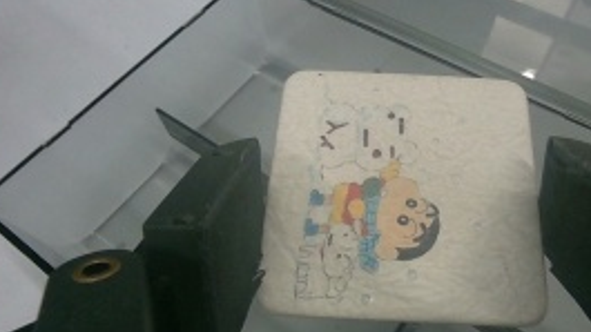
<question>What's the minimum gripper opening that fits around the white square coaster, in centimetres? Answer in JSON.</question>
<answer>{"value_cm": 5.0}</answer>
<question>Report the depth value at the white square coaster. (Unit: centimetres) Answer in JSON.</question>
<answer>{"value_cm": 8.7}</answer>
